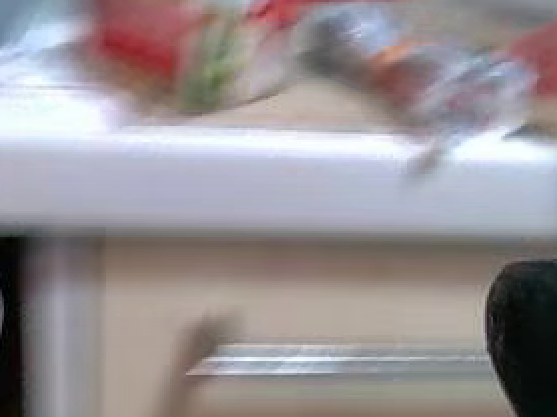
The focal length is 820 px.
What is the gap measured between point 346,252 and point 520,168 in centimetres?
7.6

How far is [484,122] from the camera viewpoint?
0.343 meters

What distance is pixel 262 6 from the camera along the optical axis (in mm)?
327

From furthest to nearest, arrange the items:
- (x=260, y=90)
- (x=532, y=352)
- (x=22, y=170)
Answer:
(x=260, y=90), (x=22, y=170), (x=532, y=352)

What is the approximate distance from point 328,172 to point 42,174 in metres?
0.110

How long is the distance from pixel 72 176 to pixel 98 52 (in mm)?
73

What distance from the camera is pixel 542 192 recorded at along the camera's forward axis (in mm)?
344

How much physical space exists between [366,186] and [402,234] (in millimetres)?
34

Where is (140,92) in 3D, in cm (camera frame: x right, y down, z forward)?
(-5.7, -4.8, 33.2)

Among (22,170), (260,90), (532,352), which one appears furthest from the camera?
(260,90)

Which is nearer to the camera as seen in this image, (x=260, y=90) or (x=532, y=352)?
(x=532, y=352)

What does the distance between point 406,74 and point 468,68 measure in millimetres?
29

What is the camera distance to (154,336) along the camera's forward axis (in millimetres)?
352

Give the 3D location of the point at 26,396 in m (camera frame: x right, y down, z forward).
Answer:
(-0.119, 0.089, 0.373)

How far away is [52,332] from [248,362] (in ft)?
0.281

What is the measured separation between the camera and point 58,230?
320 mm

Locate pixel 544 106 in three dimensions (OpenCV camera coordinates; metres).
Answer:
(0.109, -0.043, 0.354)

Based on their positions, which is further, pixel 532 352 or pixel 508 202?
pixel 508 202

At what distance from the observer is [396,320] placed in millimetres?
371

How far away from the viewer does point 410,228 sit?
1.117ft

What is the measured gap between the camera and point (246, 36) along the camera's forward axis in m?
0.326

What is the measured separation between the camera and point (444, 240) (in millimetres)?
356
